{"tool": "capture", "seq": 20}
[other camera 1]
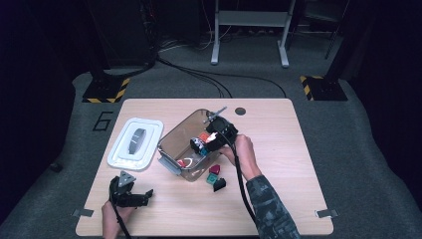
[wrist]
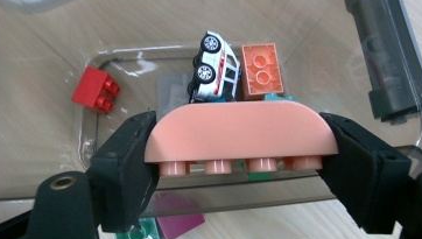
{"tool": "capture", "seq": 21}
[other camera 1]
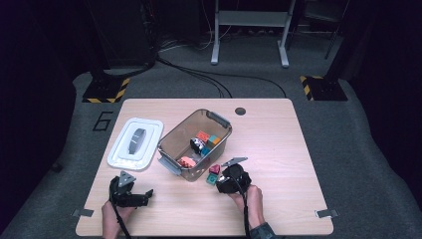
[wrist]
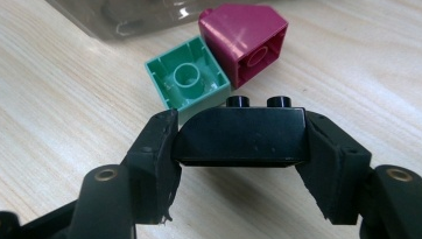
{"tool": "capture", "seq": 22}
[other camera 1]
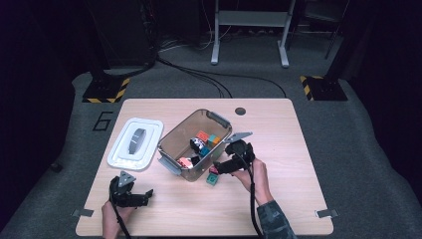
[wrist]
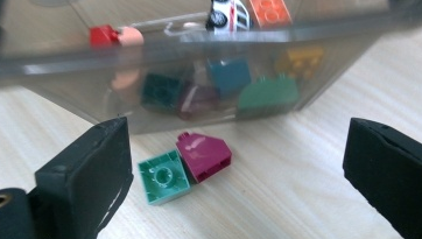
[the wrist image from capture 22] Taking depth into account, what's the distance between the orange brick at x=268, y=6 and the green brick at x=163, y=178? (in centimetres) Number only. 18.6
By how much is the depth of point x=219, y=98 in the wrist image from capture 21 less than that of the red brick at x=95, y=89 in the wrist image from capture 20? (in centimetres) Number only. 8.2
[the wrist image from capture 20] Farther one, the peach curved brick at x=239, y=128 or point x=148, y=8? point x=148, y=8
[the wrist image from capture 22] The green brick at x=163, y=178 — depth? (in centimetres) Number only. 19.4
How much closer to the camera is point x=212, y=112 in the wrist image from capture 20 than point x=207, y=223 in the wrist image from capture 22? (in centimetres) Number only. 12.0
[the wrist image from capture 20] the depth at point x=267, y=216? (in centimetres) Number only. 22.3
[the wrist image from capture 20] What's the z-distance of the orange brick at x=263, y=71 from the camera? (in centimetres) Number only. 22.9
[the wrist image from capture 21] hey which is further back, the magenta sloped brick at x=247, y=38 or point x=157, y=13 point x=157, y=13
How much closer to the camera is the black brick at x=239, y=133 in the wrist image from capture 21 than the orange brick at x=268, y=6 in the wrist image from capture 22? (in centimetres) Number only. 16.2
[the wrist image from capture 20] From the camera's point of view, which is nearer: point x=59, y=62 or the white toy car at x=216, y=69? white toy car at x=216, y=69
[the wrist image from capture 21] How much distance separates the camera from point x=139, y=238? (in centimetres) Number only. 12.5
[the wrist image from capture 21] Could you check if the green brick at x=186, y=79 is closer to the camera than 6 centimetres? no
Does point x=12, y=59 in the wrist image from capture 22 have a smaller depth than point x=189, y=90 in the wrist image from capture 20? yes
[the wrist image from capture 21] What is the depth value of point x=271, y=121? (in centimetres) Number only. 8.2
